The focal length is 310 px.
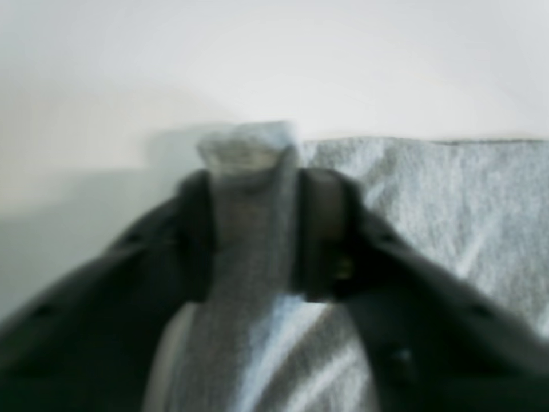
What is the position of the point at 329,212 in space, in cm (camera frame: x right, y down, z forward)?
(1.6, 0.2, 9.0)

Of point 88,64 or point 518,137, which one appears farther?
point 518,137

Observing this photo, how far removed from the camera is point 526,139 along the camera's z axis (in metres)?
0.16

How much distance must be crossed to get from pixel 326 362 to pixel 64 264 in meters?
0.10

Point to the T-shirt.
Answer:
[466, 228]

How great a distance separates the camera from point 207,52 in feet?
0.44

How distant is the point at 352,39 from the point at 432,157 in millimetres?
67

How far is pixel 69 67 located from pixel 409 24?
6.17 inches

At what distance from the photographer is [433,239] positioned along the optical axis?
138 mm

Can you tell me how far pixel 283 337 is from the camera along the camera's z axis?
0.361 ft

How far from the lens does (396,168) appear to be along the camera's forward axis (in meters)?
0.14

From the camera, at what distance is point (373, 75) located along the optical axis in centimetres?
14.8

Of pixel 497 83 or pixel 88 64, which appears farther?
pixel 497 83

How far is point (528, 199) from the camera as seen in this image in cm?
15.0

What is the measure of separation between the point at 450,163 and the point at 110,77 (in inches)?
6.00

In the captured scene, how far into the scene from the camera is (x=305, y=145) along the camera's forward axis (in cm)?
13.4

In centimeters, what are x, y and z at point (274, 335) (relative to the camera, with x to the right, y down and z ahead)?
(0.0, 4.5, 10.8)
